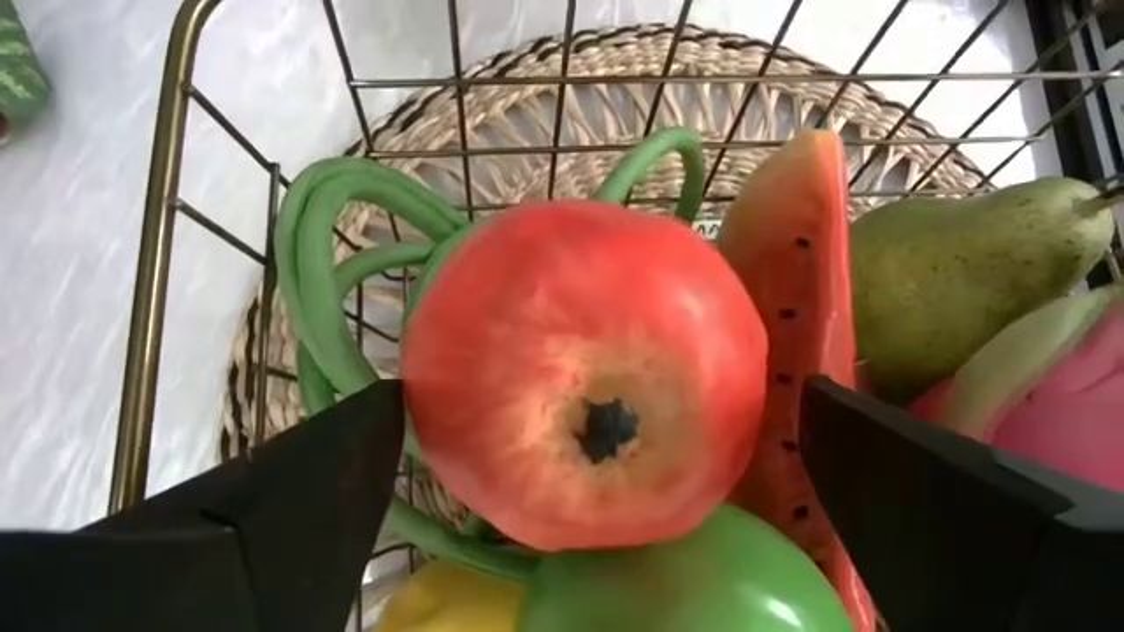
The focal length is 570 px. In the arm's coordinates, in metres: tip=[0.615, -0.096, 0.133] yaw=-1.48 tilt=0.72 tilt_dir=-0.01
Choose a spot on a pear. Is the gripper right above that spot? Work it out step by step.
Pear: pixel (958, 255)
Going straight down, the gripper lands at: (616, 408)
Error right in the image ≈ 0.105 m
Error up in the image ≈ 0.051 m
Image right, in the arm's axes = (cos(yaw), sin(yaw)) = (cos(-1.48), sin(-1.48)) = (0.091, -0.996)
Image up, in the arm's axes = (-sin(yaw), cos(yaw)) = (0.996, 0.091)
Move = error right * image right + error up * image up = 0.105 * (0.091, -0.996) + 0.051 * (0.996, 0.091) = (0.060, -0.100) m
Target = tip + move = (0.615, -0.096) + (0.060, -0.100) = (0.675, -0.196) m
Length of the move = sqrt(0.060^2 + (-0.100)^2) = 0.117 m
Lined up (within 0.02 m)? 0.117 >= 0.02, so no
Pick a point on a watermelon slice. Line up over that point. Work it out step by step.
Watermelon slice: pixel (799, 301)
Going straight down, the gripper lands at: (616, 408)
Error right in the image ≈ 0.051 m
Error up in the image ≈ 0.031 m
Image right, in the arm's axes = (cos(yaw), sin(yaw)) = (cos(-1.48), sin(-1.48)) = (0.091, -0.996)
Image up, in the arm's axes = (-sin(yaw), cos(yaw)) = (0.996, 0.091)
Move = error right * image right + error up * image up = 0.051 * (0.091, -0.996) + 0.031 * (0.996, 0.091) = (0.036, -0.048) m
Target = tip + move = (0.615, -0.096) + (0.036, -0.048) = (0.651, -0.144) m
Length of the move = sqrt(0.036^2 + (-0.048)^2) = 0.060 m
Lined up to begin with (within 0.02 m)? 0.060 >= 0.02, so no
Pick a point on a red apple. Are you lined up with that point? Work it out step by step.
Red apple: pixel (589, 395)
Going straight down, the gripper lands at: (616, 408)
Error right in the image ≈ -0.008 m
Error up in the image ≈ -0.001 m
Image right, in the arm's axes = (cos(yaw), sin(yaw)) = (cos(-1.48), sin(-1.48)) = (0.091, -0.996)
Image up, in the arm's axes = (-sin(yaw), cos(yaw)) = (0.996, 0.091)
Move = error right * image right + error up * image up = -0.008 * (0.091, -0.996) + (-0.001) * (0.996, 0.091) = (-0.002, 0.008) m
Target = tip + move = (0.615, -0.096) + (-0.002, 0.008) = (0.613, -0.088) m
Length of the move = sqrt((-0.002)^2 + 0.008^2) = 0.008 m
Lined up (within 0.02 m)? 0.008 < 0.02, so yes
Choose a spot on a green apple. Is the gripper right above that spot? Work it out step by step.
Green apple: pixel (684, 588)
Going straight down, the gripper lands at: (616, 408)
Error right in the image ≈ 0.011 m
Error up in the image ≈ -0.031 m
Image right, in the arm's axes = (cos(yaw), sin(yaw)) = (cos(-1.48), sin(-1.48)) = (0.091, -0.996)
Image up, in the arm's axes = (-sin(yaw), cos(yaw)) = (0.996, 0.091)
Move = error right * image right + error up * image up = 0.011 * (0.091, -0.996) + (-0.031) * (0.996, 0.091) = (-0.030, -0.014) m
Target = tip + move = (0.615, -0.096) + (-0.030, -0.014) = (0.585, -0.110) m
Length of the move = sqrt((-0.030)^2 + (-0.014)^2) = 0.033 m
Lined up (within 0.02 m)? 0.033 >= 0.02, so no
